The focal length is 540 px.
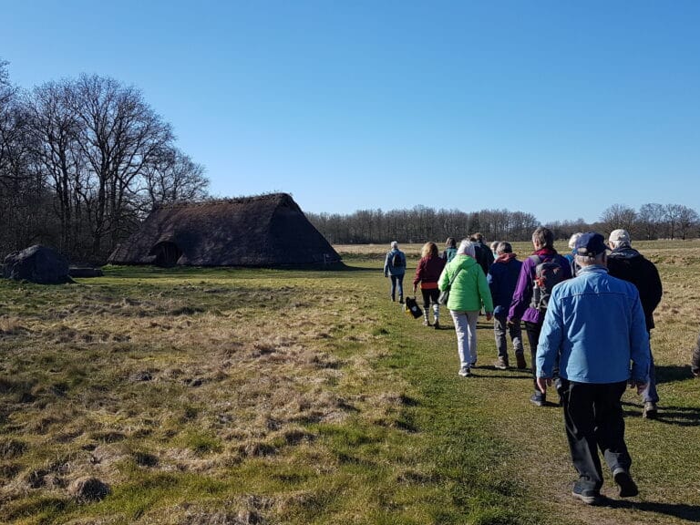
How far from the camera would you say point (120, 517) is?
12.0ft

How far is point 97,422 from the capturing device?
5650mm

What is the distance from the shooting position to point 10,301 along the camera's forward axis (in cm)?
1568

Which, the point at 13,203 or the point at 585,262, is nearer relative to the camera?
the point at 585,262

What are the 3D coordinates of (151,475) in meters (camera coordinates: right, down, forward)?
(-1.57, 1.69, 4.34)

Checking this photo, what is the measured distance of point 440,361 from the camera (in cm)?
860

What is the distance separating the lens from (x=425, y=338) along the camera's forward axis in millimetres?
10538

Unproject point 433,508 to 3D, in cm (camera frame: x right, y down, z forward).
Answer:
(58, 170, 374)

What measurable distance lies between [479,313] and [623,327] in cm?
403

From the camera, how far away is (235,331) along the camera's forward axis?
36.8ft

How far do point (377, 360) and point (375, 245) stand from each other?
6922 cm

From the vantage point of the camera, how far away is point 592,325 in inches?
150

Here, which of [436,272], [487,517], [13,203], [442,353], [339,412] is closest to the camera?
[487,517]

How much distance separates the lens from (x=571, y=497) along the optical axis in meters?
3.95

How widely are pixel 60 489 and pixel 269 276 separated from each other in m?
26.3

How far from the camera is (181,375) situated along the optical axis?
301 inches

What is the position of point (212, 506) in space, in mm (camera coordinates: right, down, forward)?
(-945, 1685, 3768)

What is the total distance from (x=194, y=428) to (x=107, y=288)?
16.2 meters

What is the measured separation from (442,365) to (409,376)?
1017mm

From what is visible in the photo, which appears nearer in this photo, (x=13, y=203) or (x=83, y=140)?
(x=13, y=203)

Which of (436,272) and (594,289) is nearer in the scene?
(594,289)

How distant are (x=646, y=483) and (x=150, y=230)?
41.4 m

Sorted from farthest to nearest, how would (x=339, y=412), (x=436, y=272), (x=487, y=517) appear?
(x=436, y=272) → (x=339, y=412) → (x=487, y=517)
